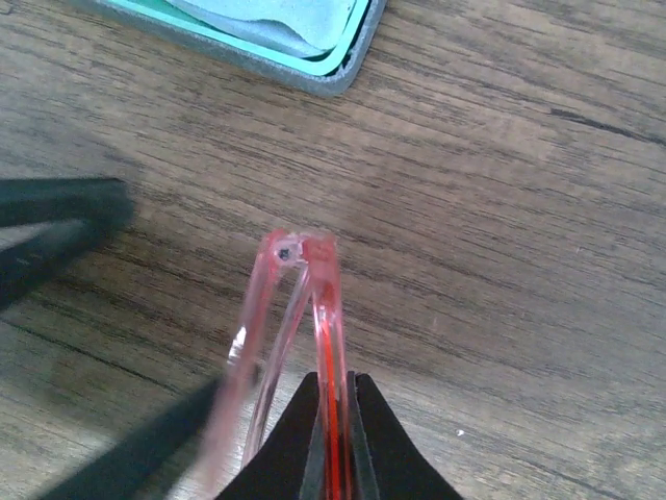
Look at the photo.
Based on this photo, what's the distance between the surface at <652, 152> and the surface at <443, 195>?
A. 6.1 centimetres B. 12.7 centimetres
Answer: A
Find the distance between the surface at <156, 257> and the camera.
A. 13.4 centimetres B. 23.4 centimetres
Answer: A
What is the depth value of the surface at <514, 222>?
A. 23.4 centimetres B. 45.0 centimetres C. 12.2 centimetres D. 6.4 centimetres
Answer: C
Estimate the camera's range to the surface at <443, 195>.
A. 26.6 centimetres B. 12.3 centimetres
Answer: B
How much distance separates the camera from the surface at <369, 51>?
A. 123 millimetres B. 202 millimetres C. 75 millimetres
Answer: A
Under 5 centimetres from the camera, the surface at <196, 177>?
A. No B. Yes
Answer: A
